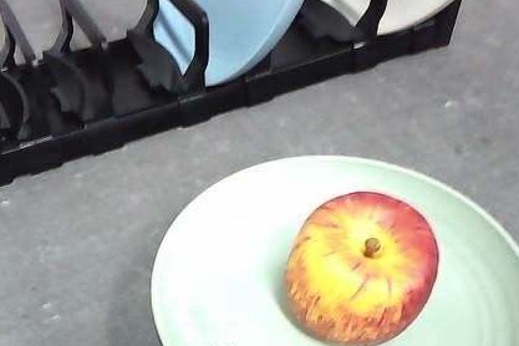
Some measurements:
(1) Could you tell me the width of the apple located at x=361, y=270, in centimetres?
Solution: around 6.4 centimetres
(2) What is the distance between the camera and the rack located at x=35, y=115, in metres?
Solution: around 0.408 metres
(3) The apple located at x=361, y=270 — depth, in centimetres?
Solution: around 25.0 centimetres
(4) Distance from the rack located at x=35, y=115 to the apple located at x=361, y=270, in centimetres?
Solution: around 27.2 centimetres
